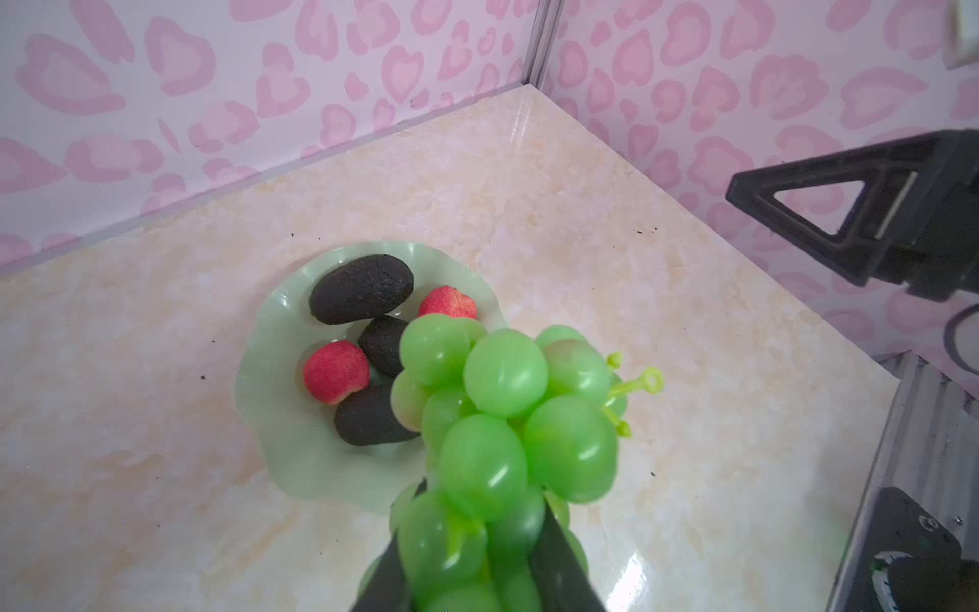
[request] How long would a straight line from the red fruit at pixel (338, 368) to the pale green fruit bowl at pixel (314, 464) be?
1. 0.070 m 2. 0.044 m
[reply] 1.
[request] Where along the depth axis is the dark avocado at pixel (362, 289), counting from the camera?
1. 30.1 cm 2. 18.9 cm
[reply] 1.
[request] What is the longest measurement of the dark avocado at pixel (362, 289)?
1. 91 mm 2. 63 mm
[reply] 1.
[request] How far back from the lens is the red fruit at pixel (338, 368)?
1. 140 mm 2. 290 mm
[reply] 2.
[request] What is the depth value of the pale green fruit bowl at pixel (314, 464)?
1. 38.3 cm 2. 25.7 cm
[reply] 2.
